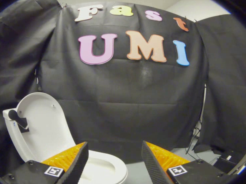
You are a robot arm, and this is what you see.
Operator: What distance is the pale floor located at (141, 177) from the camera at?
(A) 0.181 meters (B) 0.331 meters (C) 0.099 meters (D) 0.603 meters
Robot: D
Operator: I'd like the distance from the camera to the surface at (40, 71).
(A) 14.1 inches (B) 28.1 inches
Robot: B
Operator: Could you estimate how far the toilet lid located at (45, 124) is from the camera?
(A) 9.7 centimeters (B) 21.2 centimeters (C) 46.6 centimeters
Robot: C
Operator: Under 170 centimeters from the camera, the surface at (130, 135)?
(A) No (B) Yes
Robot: B
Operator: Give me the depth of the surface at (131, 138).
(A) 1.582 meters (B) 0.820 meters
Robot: B
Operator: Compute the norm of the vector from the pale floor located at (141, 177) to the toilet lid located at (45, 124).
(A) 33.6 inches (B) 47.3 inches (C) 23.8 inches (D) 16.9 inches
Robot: A
